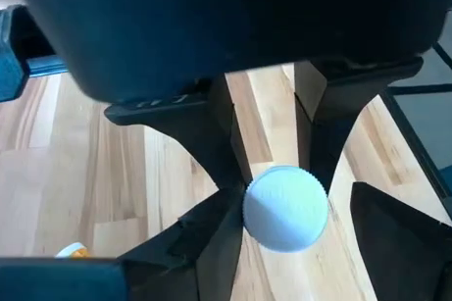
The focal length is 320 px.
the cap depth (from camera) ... 9.6 cm
